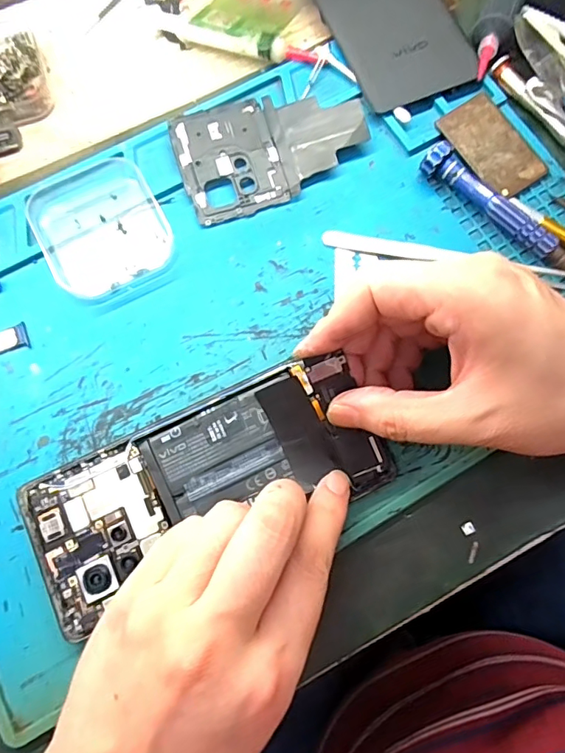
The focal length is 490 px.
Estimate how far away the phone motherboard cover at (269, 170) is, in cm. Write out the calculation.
Endpoints: (181, 176), (366, 122)
True span ~ 10.8 cm
Apparent span = sqrt((366 - 181)**2 + (176 - 122)**2) = 193 px
Distance = focal length * true span / apparent span = 490 * 10.8 / 193 = 27.4 cm
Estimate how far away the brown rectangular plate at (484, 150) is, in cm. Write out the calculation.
Endpoints: (458, 106), (526, 188)
True span ~ 6.0 cm
Apparent span = sqrt((526 - 458)**2 + (188 - 106)**2) = 107 px
Distance = focal length * true span / apparent span = 490 * 6.0 / 107 = 27.5 cm
